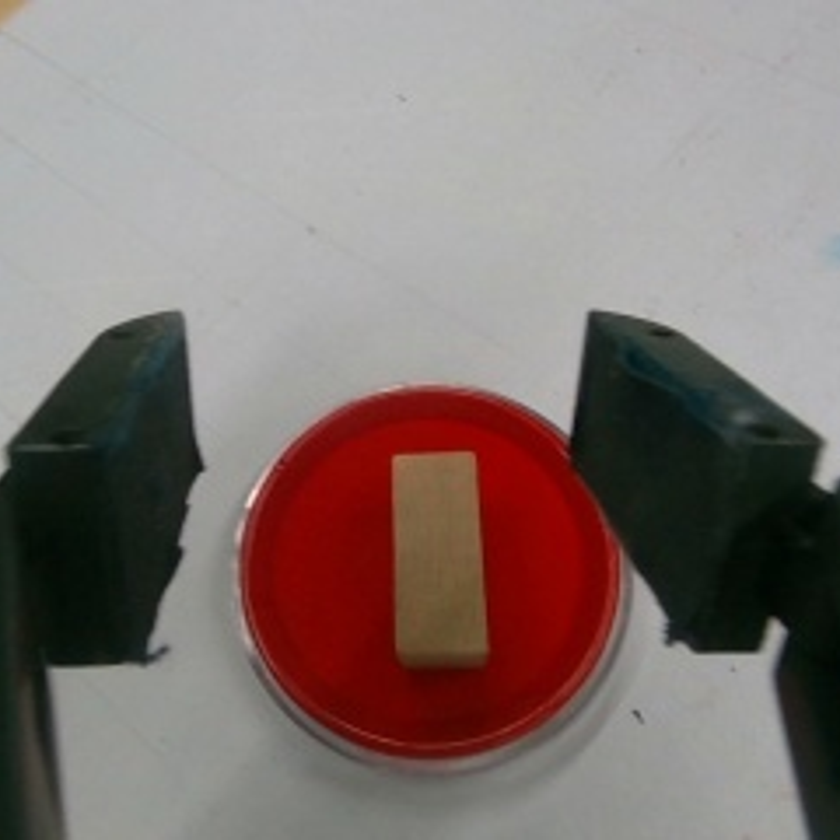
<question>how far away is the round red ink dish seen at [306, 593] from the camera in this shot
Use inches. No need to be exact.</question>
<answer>~6 inches</answer>
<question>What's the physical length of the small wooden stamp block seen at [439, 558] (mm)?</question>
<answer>~36 millimeters</answer>
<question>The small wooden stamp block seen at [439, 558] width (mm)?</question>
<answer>~15 millimeters</answer>
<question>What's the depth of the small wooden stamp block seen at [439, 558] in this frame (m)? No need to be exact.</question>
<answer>~0.13 meters</answer>
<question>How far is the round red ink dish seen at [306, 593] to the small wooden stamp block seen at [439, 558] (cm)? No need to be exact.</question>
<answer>~4 centimeters</answer>
